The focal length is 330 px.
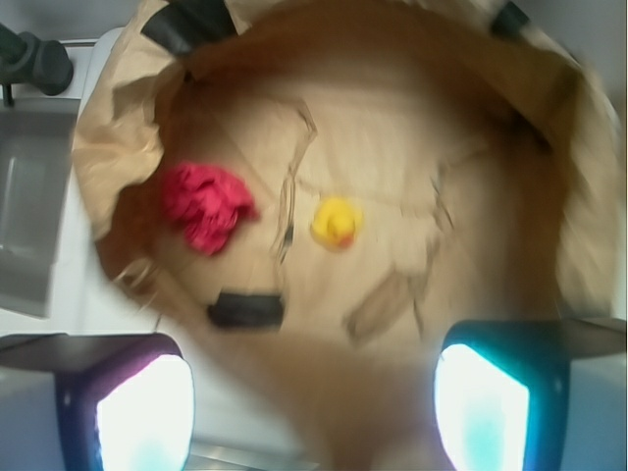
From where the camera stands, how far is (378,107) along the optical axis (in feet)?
0.724

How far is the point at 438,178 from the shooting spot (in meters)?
0.219

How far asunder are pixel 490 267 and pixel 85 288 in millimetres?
280

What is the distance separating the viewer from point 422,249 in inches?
8.58

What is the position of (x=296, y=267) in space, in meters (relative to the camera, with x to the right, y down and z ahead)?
(-0.001, 0.018, 0.219)

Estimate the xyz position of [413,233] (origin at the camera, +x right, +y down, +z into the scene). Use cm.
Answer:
(7.8, -0.5, 21.9)

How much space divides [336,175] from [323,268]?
6.4 cm

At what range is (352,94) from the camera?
0.221 metres

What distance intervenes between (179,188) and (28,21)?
20.1 cm

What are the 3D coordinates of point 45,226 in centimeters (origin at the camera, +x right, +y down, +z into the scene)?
(-18.5, -1.0, 22.5)

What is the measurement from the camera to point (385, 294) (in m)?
0.217

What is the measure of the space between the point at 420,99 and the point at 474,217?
89 mm

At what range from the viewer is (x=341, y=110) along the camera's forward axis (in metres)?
0.221

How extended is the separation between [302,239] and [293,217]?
0.016 meters

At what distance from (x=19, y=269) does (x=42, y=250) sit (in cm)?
2.9

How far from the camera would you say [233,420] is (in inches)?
8.59

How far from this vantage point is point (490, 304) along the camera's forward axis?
21.1 centimetres

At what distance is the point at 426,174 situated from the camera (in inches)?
8.66
